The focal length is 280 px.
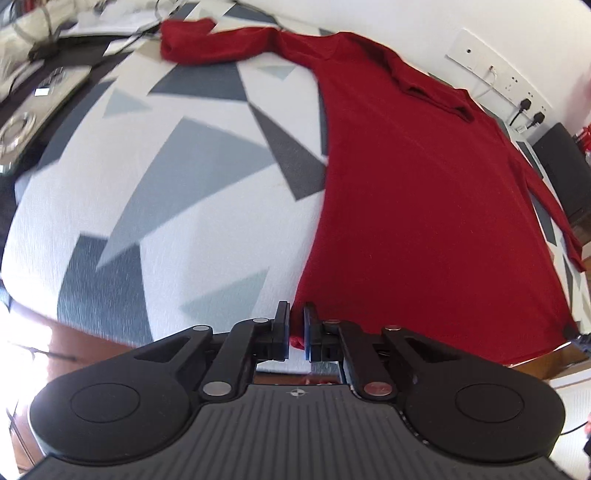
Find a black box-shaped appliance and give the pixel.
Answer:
(562,166)

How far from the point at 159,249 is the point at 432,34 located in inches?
25.55

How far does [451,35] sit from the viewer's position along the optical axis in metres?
0.41

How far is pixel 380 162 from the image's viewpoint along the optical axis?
0.26 meters

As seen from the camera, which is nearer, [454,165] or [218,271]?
[218,271]

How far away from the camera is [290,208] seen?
0.20m

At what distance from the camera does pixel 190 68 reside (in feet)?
0.85

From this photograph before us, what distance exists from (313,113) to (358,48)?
22.3 cm

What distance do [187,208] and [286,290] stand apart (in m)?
0.09

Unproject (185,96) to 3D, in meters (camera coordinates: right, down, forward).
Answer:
(-0.111, -0.147, 0.233)

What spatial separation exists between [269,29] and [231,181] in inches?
10.88

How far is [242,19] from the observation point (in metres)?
0.37

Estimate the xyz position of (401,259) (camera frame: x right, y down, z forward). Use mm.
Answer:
(81, 12, 203)

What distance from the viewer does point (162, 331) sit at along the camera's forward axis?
0.14 metres

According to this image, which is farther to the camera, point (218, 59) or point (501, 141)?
point (501, 141)

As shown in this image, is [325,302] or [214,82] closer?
[325,302]

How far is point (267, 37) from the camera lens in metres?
0.30

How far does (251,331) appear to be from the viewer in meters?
0.09
